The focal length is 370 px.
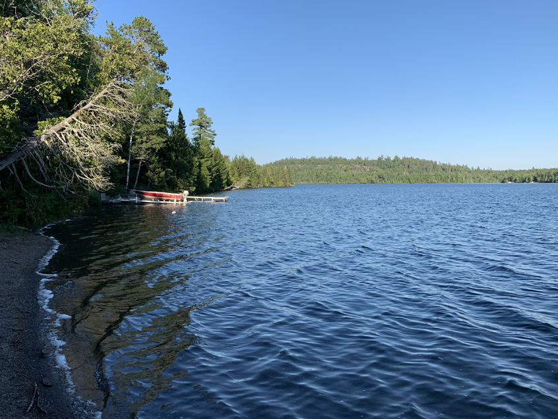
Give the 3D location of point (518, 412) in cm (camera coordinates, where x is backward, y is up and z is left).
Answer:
(-590, -322, -381)

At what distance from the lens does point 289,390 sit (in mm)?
6506

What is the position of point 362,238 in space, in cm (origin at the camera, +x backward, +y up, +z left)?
(-2470, -196, -560)

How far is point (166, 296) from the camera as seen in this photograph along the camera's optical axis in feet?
38.4

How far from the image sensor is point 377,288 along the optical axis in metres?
12.9

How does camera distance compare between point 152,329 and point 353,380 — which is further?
point 152,329

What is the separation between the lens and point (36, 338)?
7.70 metres

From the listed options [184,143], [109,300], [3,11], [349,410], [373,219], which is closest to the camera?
[349,410]

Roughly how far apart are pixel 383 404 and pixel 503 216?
40.4 metres

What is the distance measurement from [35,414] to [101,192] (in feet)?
133

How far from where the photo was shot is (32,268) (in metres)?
13.4

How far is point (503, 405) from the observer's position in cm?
609

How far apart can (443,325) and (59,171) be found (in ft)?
66.3

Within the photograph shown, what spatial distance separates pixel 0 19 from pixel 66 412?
67.3 feet

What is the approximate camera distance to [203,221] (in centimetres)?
3239

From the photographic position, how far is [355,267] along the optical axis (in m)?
16.3

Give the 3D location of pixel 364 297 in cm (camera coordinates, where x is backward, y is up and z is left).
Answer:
(-1199, -285, -278)

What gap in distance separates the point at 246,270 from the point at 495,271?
10.4m

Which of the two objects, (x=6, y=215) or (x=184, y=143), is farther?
(x=184, y=143)

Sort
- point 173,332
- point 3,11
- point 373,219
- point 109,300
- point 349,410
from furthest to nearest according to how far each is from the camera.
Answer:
point 373,219 > point 3,11 > point 109,300 > point 173,332 > point 349,410

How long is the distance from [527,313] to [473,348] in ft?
10.9

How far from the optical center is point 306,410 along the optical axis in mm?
5906
